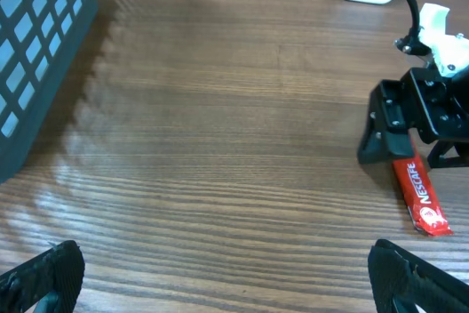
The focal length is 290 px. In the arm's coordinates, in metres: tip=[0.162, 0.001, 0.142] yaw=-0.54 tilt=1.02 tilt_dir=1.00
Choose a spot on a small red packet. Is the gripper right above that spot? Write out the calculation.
Small red packet: pixel (420, 198)
Spot straight below the gripper: (212, 301)
Offset right in the picture ≈ 0.193 m
Offset up in the picture ≈ 0.089 m
Picture right, in the arm's axes = (cos(yaw), sin(yaw)) = (cos(-0.54), sin(-0.54)) = (0.858, -0.514)
Picture up, in the arm's axes = (-sin(yaw), cos(yaw)) = (0.514, 0.858)
Move = offset right × picture right + offset up × picture up = 0.193 × (0.858, -0.514) + 0.089 × (0.514, 0.858) = (0.211, -0.023) m
Goal = tip + move = (0.162, 0.001) + (0.211, -0.023) = (0.373, -0.022) m
Length of the move = √(0.211² + (-0.023)²) = 0.212 m
Lined up (within 0.02 m)? 0.212 ≥ 0.02, so no
